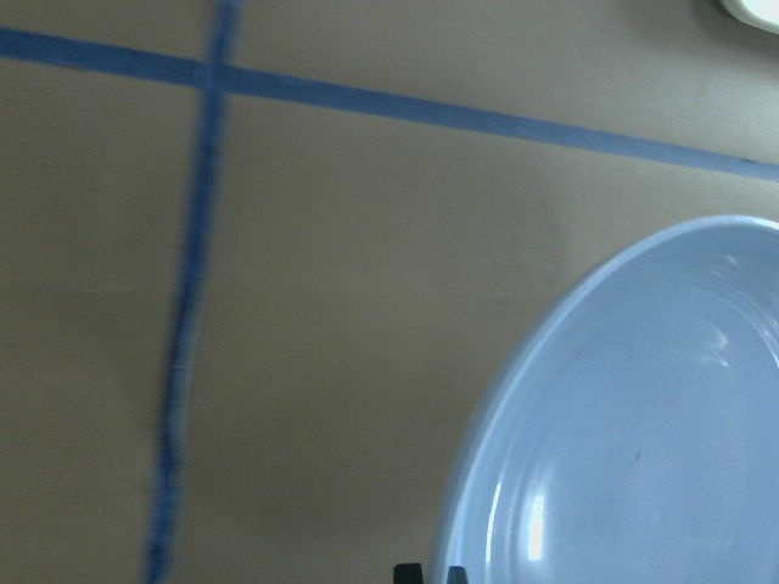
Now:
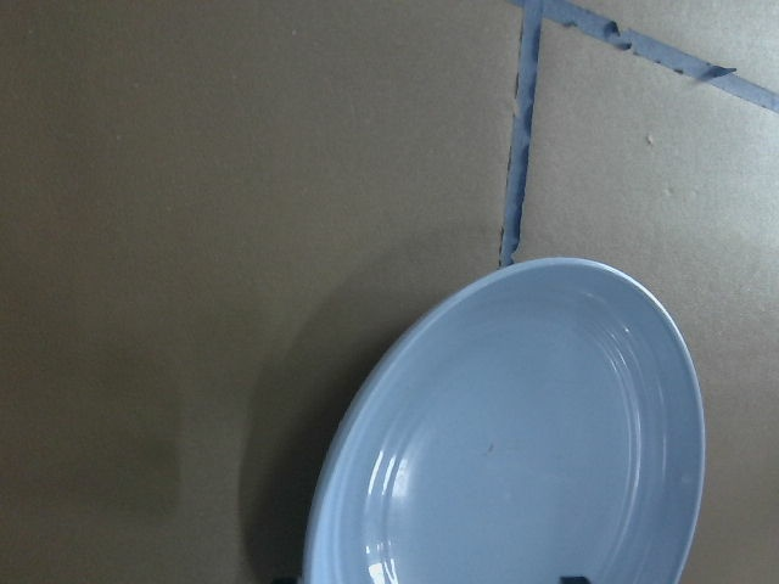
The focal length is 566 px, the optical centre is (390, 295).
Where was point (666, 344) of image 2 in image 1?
out of view
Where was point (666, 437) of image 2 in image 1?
out of view
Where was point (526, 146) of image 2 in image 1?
out of view
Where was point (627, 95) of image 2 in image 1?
out of view
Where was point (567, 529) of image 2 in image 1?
out of view
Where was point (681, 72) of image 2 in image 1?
out of view
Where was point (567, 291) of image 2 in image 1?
out of view
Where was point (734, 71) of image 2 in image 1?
out of view
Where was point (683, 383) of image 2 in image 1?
out of view
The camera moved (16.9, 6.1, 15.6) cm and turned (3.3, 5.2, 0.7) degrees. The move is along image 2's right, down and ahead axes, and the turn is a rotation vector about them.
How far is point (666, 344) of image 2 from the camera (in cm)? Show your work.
Match in image 1: out of view, so can't triangulate
Depth by eye ≈ 25.2 cm
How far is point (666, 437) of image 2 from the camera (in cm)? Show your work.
Match in image 1: out of view, so can't triangulate
Depth by eye ≈ 27.1 cm
